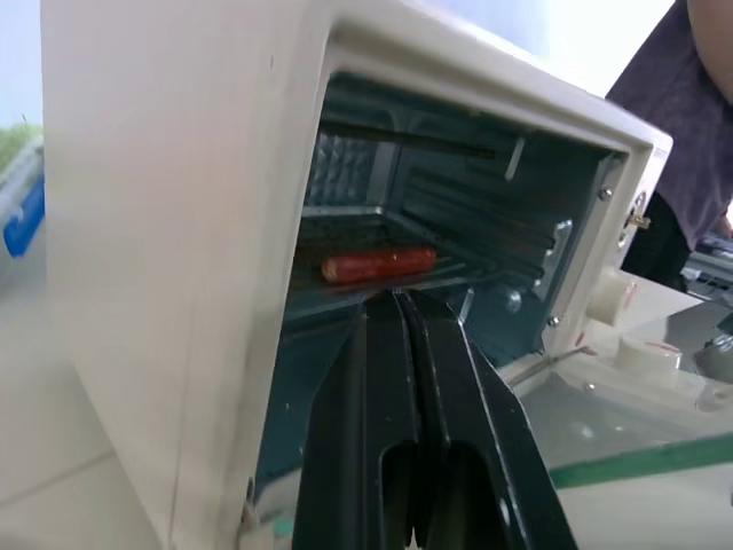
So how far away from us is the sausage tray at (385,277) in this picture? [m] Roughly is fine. Close to 0.32 metres.
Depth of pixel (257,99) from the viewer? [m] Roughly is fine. Its depth is about 0.09 metres.
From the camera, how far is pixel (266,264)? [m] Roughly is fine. It's roughly 0.10 metres from the lens.
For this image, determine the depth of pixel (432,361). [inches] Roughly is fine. That's 3 inches.
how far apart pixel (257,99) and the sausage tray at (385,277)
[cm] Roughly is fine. 23 centimetres
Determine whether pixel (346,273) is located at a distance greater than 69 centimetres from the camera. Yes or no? no
